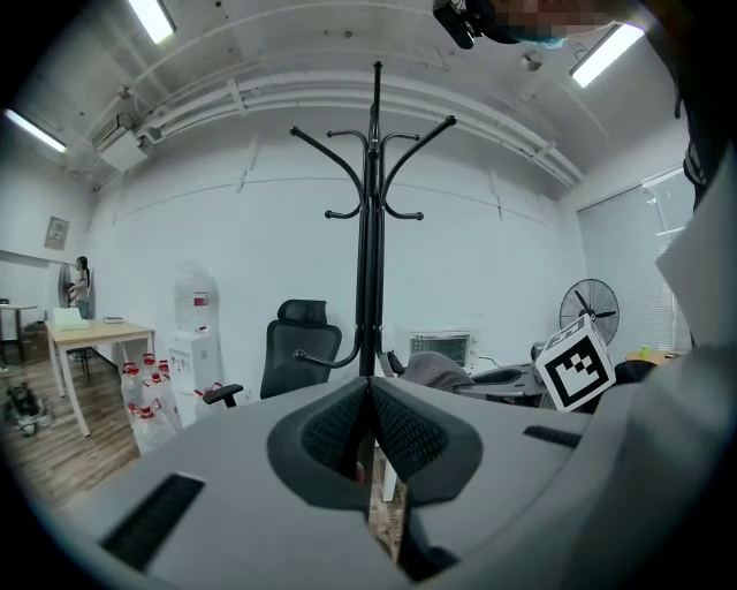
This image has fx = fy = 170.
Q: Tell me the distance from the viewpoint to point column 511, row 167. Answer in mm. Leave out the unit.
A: 1580
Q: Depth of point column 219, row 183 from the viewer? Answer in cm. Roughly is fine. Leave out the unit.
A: 127
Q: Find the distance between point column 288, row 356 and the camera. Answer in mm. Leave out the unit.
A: 1054
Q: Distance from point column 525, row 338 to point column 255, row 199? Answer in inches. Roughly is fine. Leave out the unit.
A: 116
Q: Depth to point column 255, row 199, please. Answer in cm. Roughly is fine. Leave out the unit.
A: 129
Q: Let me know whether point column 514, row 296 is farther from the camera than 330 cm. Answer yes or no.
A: no
